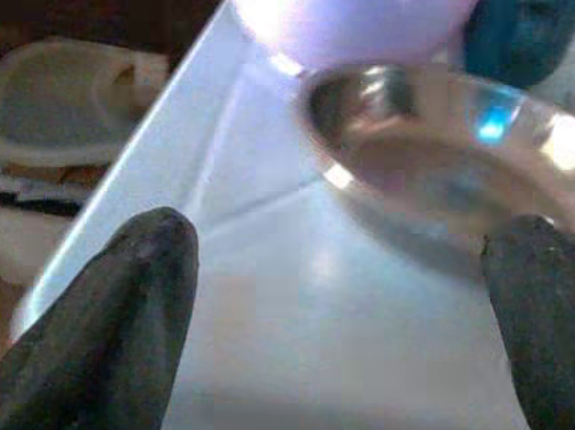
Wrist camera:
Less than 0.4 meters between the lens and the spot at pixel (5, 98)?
No.
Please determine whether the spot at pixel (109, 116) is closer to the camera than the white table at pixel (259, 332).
No.
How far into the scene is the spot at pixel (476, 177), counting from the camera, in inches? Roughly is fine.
10 inches.
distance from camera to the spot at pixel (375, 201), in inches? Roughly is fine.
7 inches.
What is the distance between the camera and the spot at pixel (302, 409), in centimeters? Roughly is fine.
14 centimeters.
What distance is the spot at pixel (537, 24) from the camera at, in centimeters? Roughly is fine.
31 centimeters.
